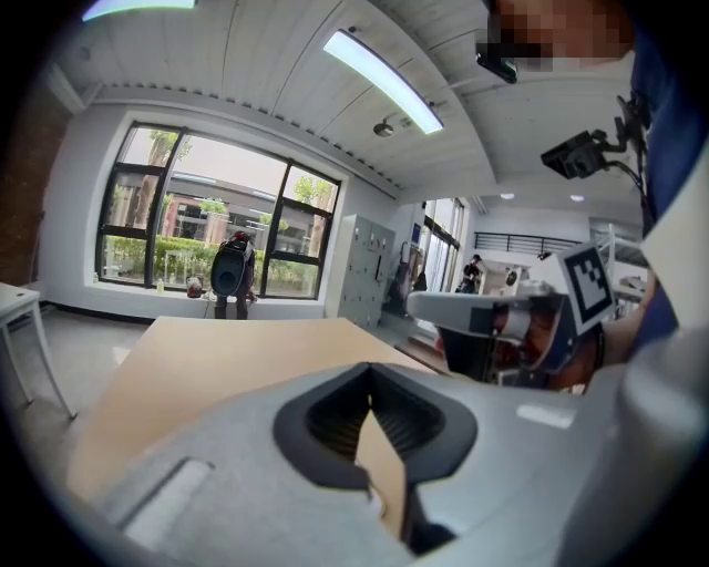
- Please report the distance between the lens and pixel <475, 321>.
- About 11.0 centimeters from the camera.
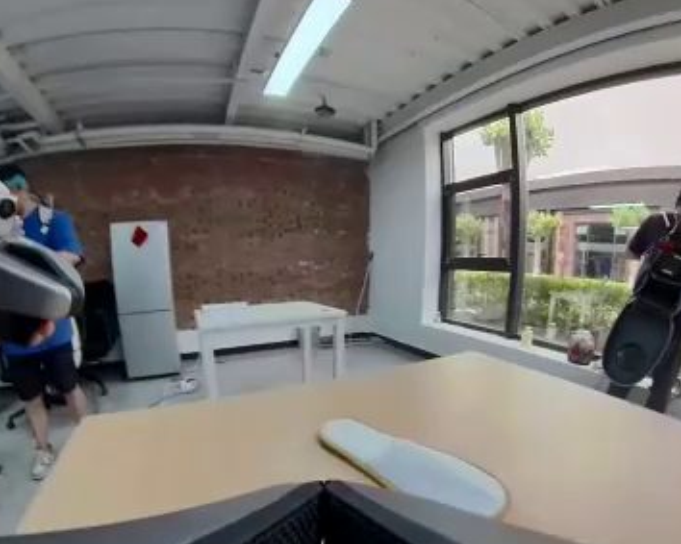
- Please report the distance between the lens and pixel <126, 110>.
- About 257.7 centimeters from the camera.
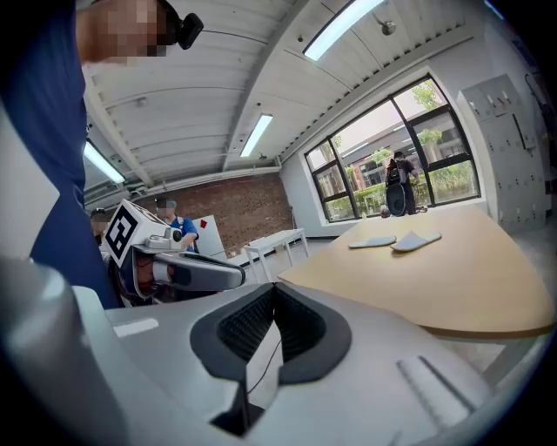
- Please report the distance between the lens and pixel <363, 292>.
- About 33.0 centimeters from the camera.
